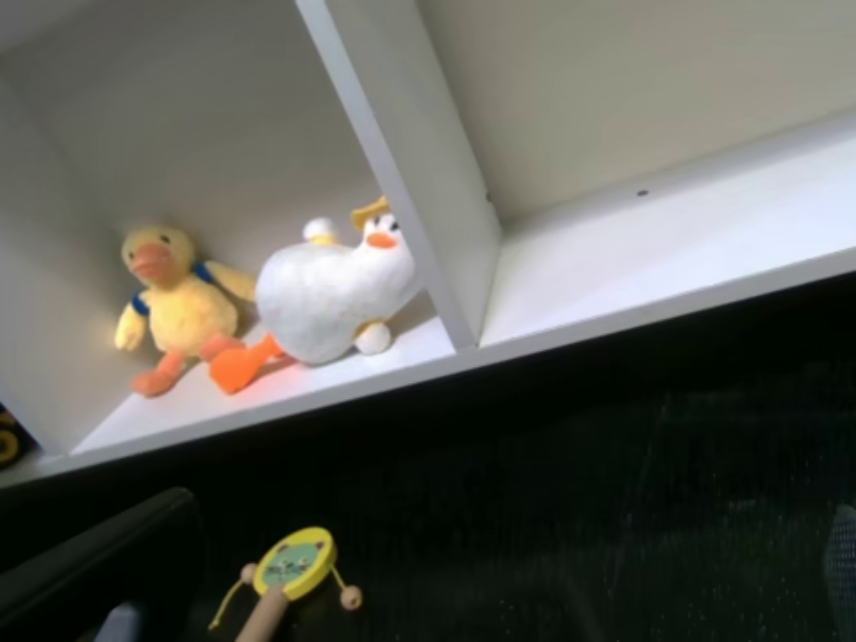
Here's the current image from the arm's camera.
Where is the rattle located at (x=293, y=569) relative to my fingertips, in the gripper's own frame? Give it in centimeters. Go 11.3 centimeters left, 21.2 centimeters down and 15.6 centimeters forward.
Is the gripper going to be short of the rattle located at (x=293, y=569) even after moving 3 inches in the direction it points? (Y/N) Y
